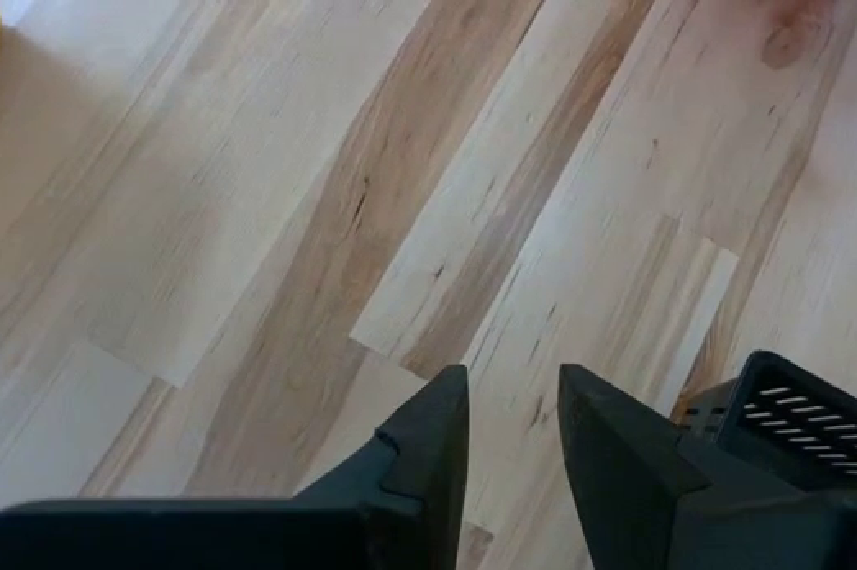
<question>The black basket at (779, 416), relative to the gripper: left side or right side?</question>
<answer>Right</answer>
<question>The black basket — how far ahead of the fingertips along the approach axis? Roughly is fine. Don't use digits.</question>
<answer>Seventy-five millimetres</answer>
